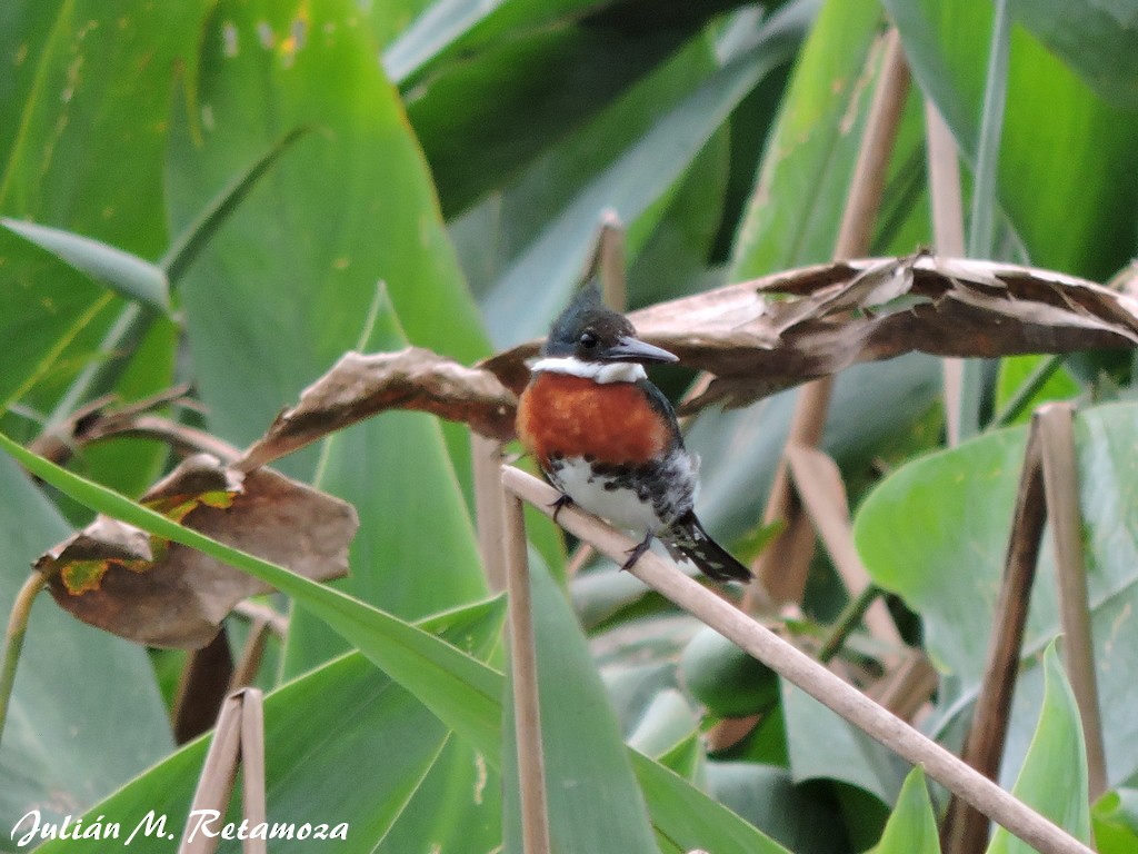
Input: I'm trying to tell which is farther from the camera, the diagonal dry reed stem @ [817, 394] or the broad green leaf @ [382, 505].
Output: The diagonal dry reed stem.
